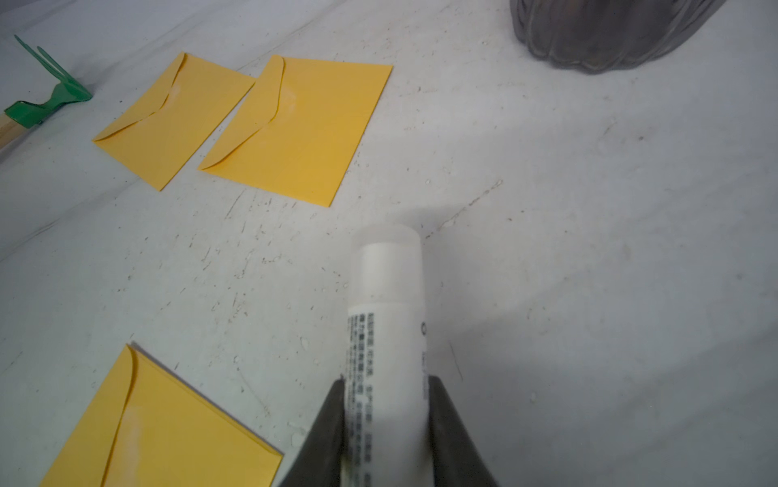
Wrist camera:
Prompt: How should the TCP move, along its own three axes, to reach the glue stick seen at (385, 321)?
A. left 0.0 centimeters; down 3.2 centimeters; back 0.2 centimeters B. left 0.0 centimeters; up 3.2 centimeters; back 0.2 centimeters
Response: B.

